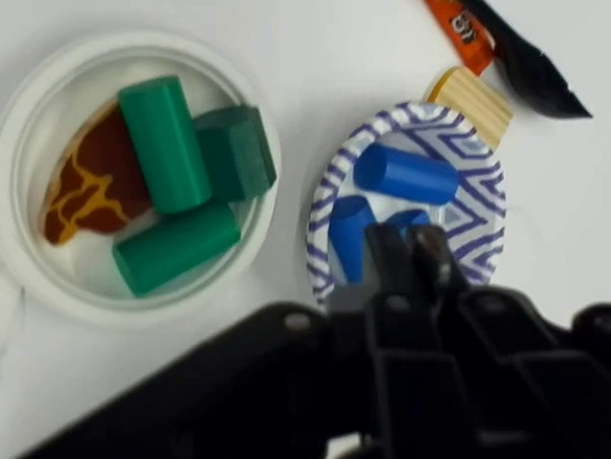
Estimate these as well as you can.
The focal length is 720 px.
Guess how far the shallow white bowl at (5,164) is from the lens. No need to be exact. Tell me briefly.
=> It's 13 inches away.
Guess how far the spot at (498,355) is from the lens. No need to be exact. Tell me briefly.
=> It's 5 inches away.
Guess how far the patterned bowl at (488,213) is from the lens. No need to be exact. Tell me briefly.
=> It's 18 inches away.
